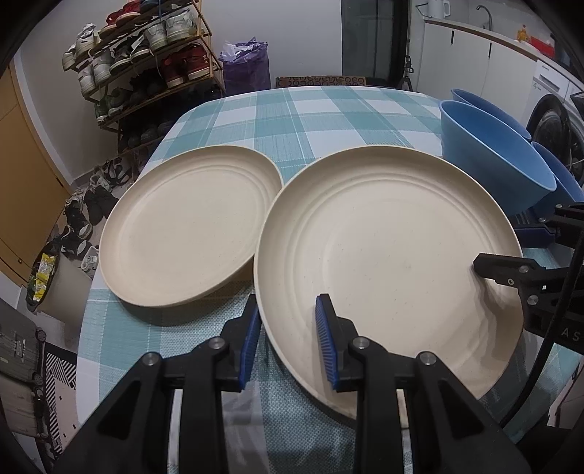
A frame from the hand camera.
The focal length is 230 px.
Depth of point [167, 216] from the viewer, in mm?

208 millimeters

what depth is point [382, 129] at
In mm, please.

298 millimeters

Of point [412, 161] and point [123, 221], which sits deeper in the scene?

point [123, 221]

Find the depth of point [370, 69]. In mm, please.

1414 millimeters

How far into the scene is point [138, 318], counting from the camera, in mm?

151 millimeters

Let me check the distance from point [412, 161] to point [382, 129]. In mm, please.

169 millimeters

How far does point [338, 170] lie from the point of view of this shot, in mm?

174 millimeters

